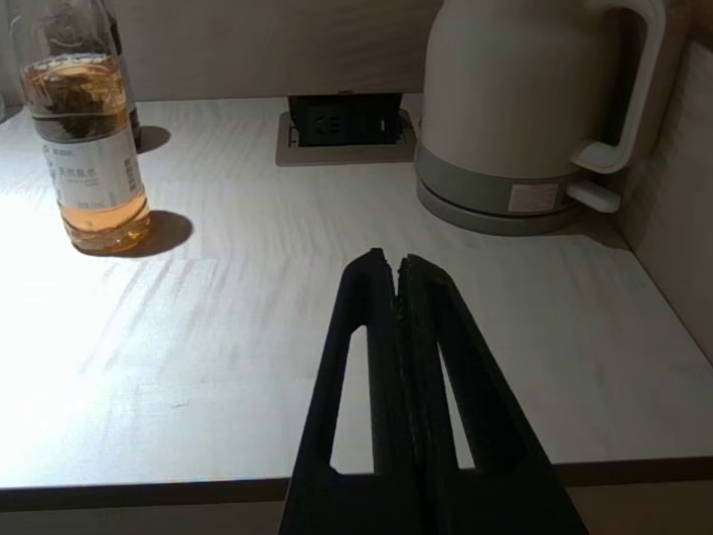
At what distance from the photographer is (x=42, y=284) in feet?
1.500

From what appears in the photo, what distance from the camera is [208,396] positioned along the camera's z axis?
1.208ft

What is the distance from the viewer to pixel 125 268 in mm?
474

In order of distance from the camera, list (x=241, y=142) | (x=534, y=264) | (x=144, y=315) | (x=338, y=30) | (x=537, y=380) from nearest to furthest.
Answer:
1. (x=537, y=380)
2. (x=144, y=315)
3. (x=534, y=264)
4. (x=241, y=142)
5. (x=338, y=30)

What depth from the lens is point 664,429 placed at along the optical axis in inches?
13.60

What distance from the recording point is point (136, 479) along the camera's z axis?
0.319m

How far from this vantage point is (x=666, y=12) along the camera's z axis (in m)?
0.379

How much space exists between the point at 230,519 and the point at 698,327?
300 mm

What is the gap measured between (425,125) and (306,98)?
0.558 ft

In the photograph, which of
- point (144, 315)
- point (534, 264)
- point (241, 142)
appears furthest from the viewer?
point (241, 142)

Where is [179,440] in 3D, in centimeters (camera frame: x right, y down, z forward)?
(-9.3, 9.2, 34.1)

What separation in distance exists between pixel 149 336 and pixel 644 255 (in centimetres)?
34.2

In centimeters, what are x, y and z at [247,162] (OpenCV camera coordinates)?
(-10.1, -9.7, 61.4)

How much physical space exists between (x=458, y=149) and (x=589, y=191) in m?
0.099

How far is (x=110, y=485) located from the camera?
317mm

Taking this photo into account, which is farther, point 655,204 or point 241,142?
point 241,142

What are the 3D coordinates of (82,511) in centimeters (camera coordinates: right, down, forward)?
(-13.8, 12.2, 31.9)

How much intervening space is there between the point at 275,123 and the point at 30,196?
0.814ft

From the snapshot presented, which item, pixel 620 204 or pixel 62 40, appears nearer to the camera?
pixel 62 40

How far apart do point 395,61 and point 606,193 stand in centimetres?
34.2

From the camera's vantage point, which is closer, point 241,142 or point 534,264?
point 534,264

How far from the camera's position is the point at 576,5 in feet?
1.372

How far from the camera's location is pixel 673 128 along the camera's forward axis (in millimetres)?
421
